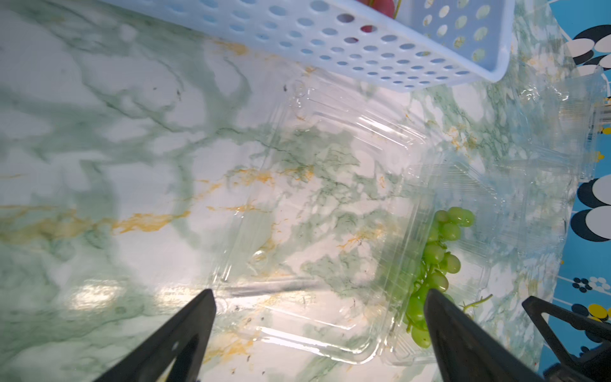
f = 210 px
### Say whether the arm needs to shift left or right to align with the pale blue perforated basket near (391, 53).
right

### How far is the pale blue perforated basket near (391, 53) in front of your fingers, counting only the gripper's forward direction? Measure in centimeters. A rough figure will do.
9

